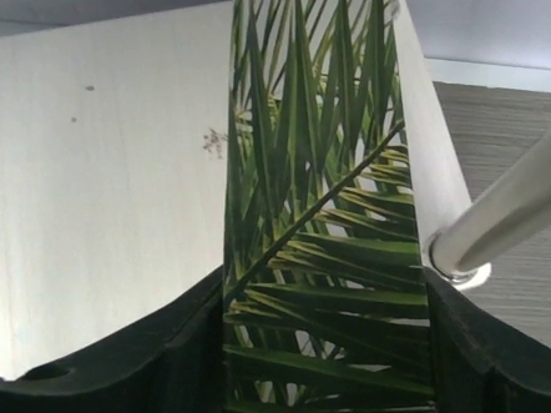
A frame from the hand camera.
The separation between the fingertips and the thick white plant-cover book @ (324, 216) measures 4 cm.
